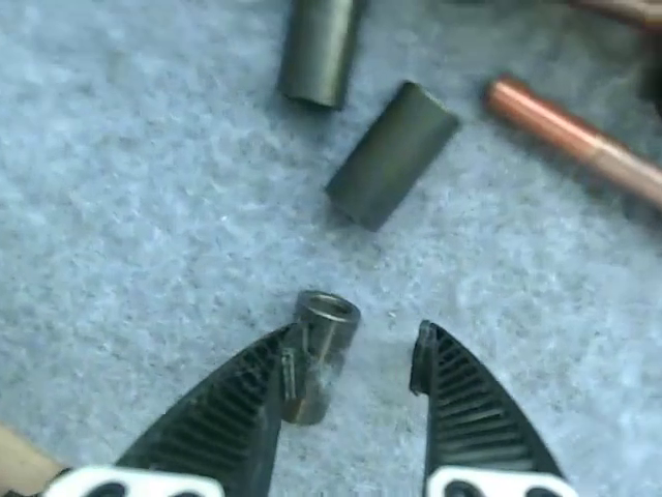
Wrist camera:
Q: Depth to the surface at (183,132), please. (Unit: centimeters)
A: The surface at (183,132) lies at roughly 13 cm from the camera.
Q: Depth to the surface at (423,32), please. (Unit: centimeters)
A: The surface at (423,32) lies at roughly 12 cm from the camera.
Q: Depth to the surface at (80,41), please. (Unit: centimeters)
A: The surface at (80,41) lies at roughly 13 cm from the camera.
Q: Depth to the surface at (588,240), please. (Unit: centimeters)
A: The surface at (588,240) lies at roughly 13 cm from the camera.
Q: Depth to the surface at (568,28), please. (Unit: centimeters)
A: The surface at (568,28) lies at roughly 12 cm from the camera.
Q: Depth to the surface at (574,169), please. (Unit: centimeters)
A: The surface at (574,169) lies at roughly 12 cm from the camera.
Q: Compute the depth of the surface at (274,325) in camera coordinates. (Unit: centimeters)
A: Along the camera's viewing axis, the surface at (274,325) is 14 cm out.
